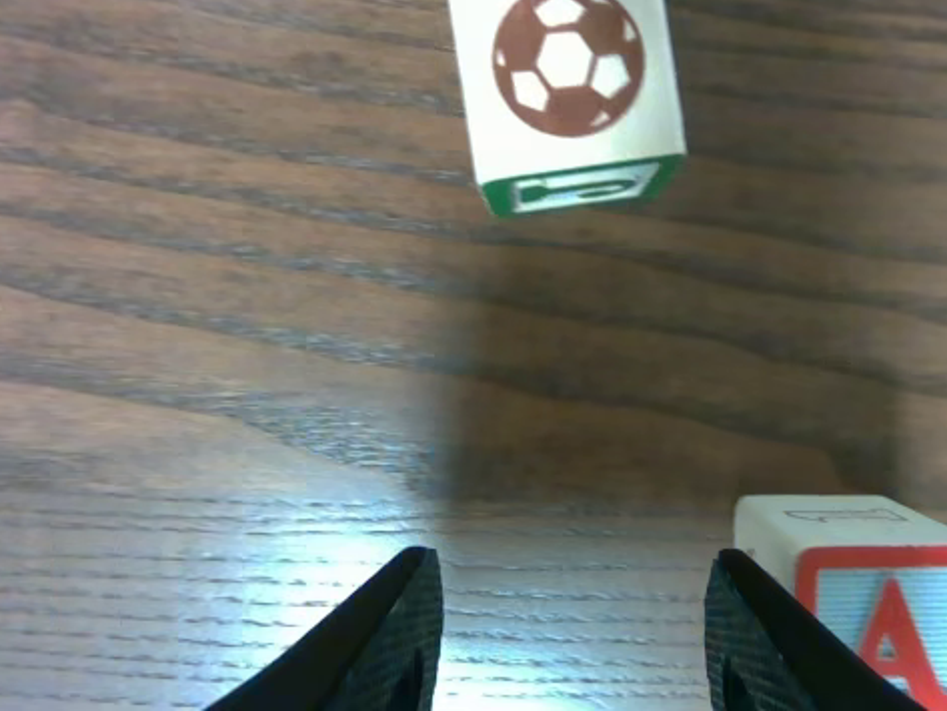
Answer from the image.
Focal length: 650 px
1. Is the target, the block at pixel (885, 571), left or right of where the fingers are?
right
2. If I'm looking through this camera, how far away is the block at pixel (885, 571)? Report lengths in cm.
9 cm
